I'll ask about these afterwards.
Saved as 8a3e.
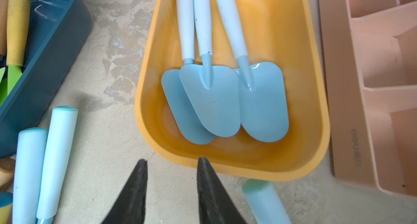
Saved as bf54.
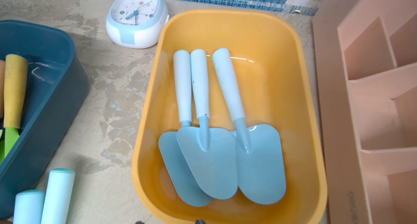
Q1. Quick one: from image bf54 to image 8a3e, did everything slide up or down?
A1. up

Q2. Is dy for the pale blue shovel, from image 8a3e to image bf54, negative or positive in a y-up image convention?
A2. negative

